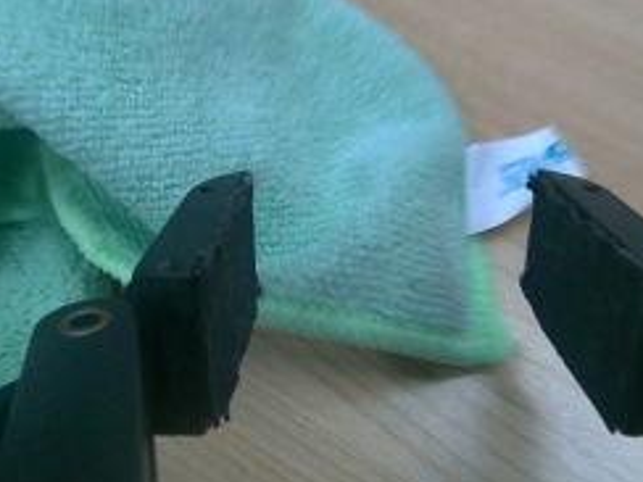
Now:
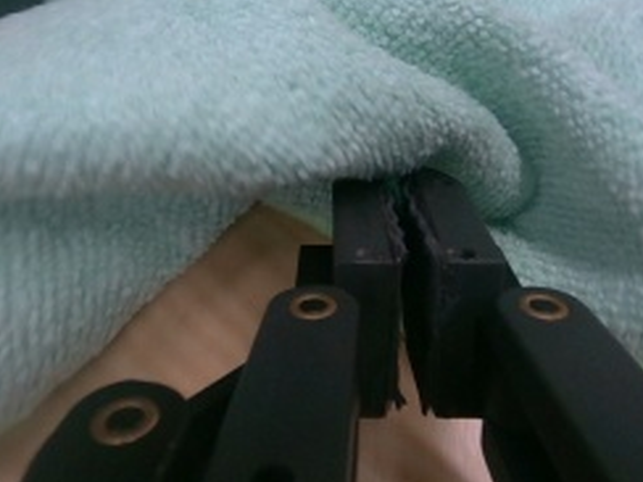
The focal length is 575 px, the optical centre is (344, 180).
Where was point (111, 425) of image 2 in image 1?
on the gripper
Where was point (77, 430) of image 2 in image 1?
on the gripper
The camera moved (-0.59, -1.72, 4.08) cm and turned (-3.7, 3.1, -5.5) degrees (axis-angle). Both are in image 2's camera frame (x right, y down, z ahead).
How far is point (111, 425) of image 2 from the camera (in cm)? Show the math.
Match in image 1: it moves with the camera, so can't triangulate
Depth by eye: about 5.6 cm
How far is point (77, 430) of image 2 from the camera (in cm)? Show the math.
Match in image 1: it moves with the camera, so can't triangulate
Depth by eye: about 5.4 cm
